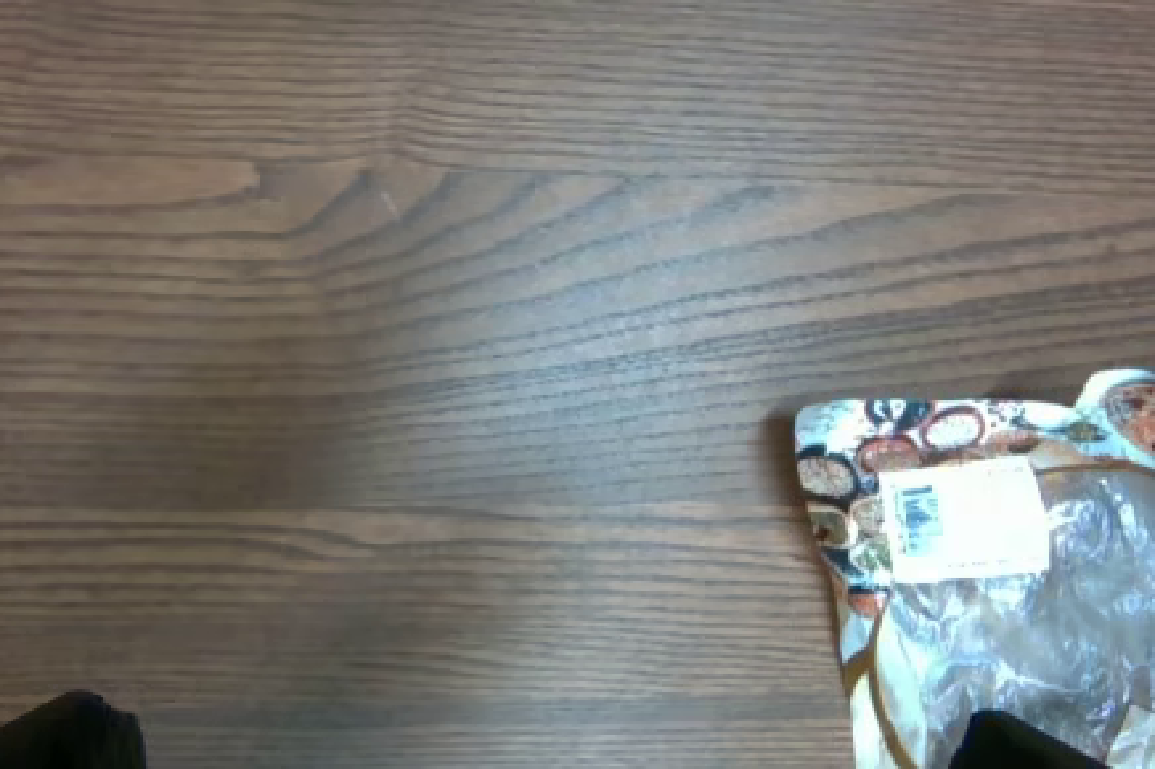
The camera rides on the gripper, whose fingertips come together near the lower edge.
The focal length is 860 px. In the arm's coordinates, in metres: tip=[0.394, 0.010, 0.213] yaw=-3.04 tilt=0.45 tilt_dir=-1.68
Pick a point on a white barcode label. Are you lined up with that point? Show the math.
White barcode label: pixel (962, 510)
Spot straight below the gripper: (476, 527)
Offset right in the image ≈ 0.161 m
Offset up in the image ≈ 0.011 m
Image right, in the arm's axes = (cos(yaw), sin(yaw)) = (cos(-3.04), sin(-3.04)) = (-0.995, -0.101)
Image up, in the arm's axes = (-sin(yaw), cos(yaw)) = (0.101, -0.995)
Move = offset right × image right + offset up × image up = 0.161 × (-0.995, -0.101) + 0.011 × (0.101, -0.995) = (-0.159, -0.027) m
New position = tip + move = (0.394, 0.010) + (-0.159, -0.027) = (0.235, -0.017) m
Distance to move = √((-0.159)² + (-0.027)²) = 0.161 m
Lined up (within 0.02 m)? 0.161 ≥ 0.02, so no
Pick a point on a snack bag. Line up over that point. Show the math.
Snack bag: pixel (1015, 515)
Spot straight below the gripper: (476, 527)
Offset right in the image ≈ 0.178 m
Offset up in the image ≈ 0.010 m
Image right, in the arm's axes = (cos(yaw), sin(yaw)) = (cos(-3.04), sin(-3.04)) = (-0.995, -0.101)
Image up, in the arm's axes = (-sin(yaw), cos(yaw)) = (0.101, -0.995)
Move = offset right × image right + offset up × image up = 0.178 × (-0.995, -0.101) + 0.010 × (0.101, -0.995) = (-0.176, -0.028) m
New position = tip + move = (0.394, 0.010) + (-0.176, -0.028) = (0.218, -0.018) m
Distance to move = √((-0.176)² + (-0.028)²) = 0.178 m
Lined up before moving (within 0.02 m)? 0.178 ≥ 0.02, so no
